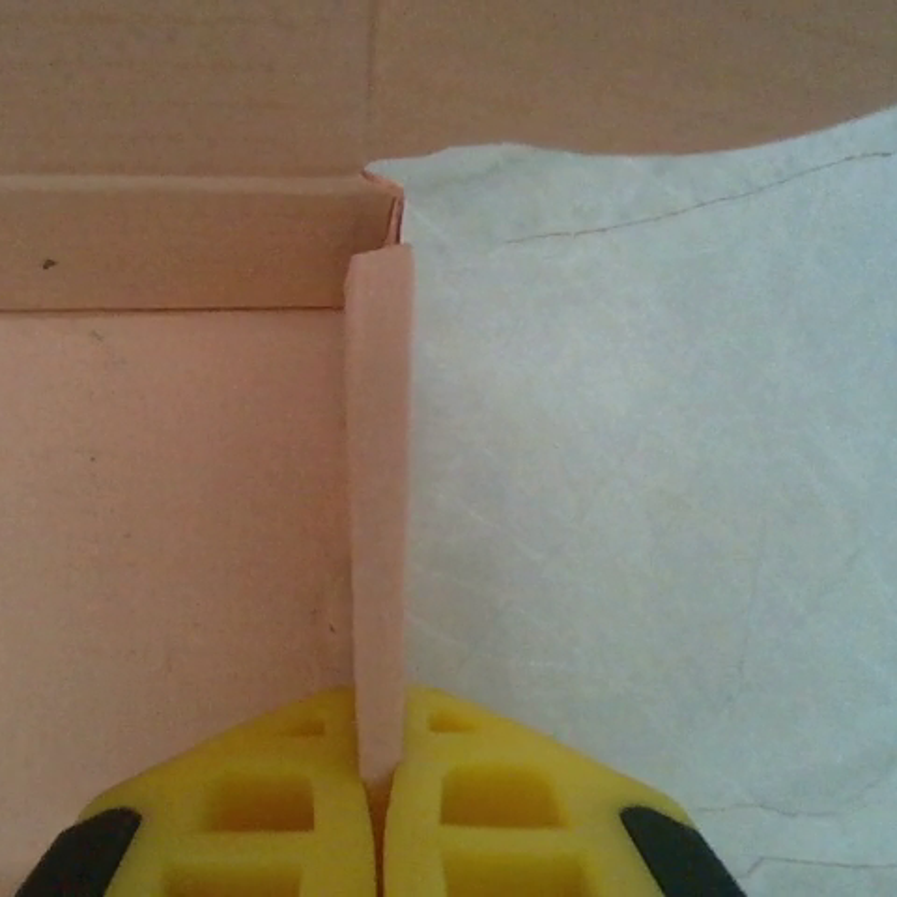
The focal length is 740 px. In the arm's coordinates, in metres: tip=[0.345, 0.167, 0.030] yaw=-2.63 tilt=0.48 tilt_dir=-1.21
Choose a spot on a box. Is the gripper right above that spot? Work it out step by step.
Box: pixel (81, 537)
Where the gripper would land: (366, 685)
Gap right in the image ≈ -0.042 m
Gap up in the image ≈ 0.023 m
Image right, in the arm's axes = (cos(yaw), sin(yaw)) = (cos(-2.63), sin(-2.63)) = (-0.872, -0.490)
Image up, in the arm's axes = (-sin(yaw), cos(yaw)) = (0.490, -0.872)
Move = gap right × image right + gap up × image up = -0.042 × (-0.872, -0.490) + 0.023 × (0.490, -0.872) = (0.048, 0.001) m
Goal = tip + move = (0.345, 0.167) + (0.048, 0.001) = (0.393, 0.168) m
Distance to move = √(0.048² + 0.001²) = 0.048 m
Lined up (within 0.02 m)? 0.048 ≥ 0.02, so no
